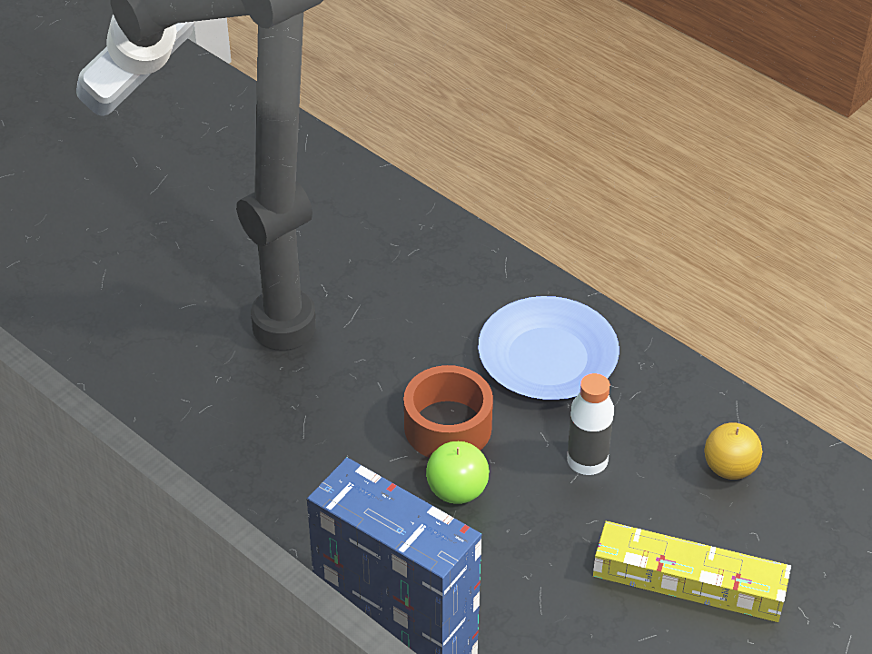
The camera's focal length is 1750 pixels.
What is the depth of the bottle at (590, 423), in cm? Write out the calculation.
Actual size ≈ 4.3 cm
Edges: (570, 421), (611, 426)
Apparent size = sqrt((611 - 570)^2 + (426 - 421)^2) = 41 px
Depth = focal length * actual size / apparent size = 1750 * 4.3 / 41 = 183.5 cm
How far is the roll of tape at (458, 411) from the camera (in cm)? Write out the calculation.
Actual size ≈ 9.4 cm
Edges: (404, 411), (491, 411)
Apparent size = 491 - 404 = 87 px
Depth = focal length * actual size / apparent size = 1750 * 9.4 / 87 = 189.1 cm
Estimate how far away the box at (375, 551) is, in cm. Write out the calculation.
Actual size ≈ 18.5 cm
Edges: (308, 513), (478, 610)
Apparent size = sqrt((478 - 308)^2 + (610 - 513)^2) = 196 px
Depth = focal length * actual size / apparent size = 1750 * 18.5 / 196 = 165.2 cm
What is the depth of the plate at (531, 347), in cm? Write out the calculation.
Actual size ≈ 15.8 cm
Edges: (479, 347), (618, 347)
Apparent size = 618 - 479 = 139 px
Depth = focal length * actual size / apparent size = 1750 * 15.8 / 139 = 198.9 cm
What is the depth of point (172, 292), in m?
2.069
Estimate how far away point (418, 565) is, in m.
1.539
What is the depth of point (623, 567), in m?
1.763
